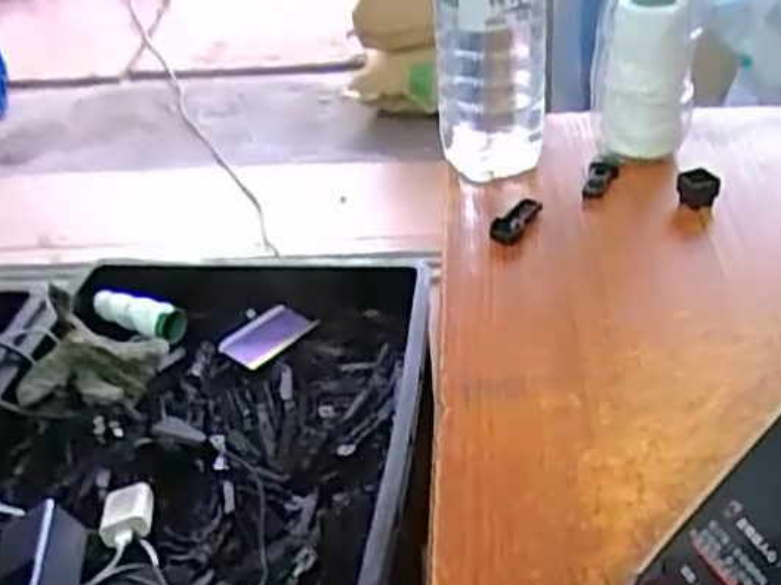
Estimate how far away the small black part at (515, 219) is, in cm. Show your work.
Edges: (530, 198), (498, 244)
Real span ≈ 3.3 cm
Apparent span = √((530 − 498)² + (244 − 198)²) = 56 px
Focal length ≈ 930 px
Depth = focal length × real span / apparent span = 930 × 3.3 / 56 = 54.8 cm
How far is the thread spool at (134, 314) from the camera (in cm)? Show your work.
Edges: (92, 300), (186, 329)
Real span ≈ 11.0 cm
Apparent span = √((186 − 92)² + (329 − 300)²) = 98 px
Depth = focal length × real span / apparent span = 930 × 11.0 / 98 = 104.4 cm
